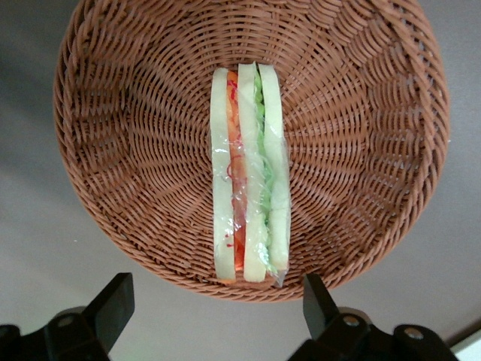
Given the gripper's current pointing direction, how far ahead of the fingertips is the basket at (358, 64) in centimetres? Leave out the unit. 7.7
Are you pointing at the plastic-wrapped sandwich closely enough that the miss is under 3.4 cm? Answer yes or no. No.
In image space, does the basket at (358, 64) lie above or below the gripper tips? Above.
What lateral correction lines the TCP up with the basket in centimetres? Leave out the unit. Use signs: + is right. +9.9
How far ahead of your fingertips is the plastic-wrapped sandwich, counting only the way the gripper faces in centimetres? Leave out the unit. 3.8
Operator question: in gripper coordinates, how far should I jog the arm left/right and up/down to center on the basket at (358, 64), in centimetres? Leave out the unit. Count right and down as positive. [+9.9, -13.2]
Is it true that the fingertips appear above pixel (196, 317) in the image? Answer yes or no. Yes.
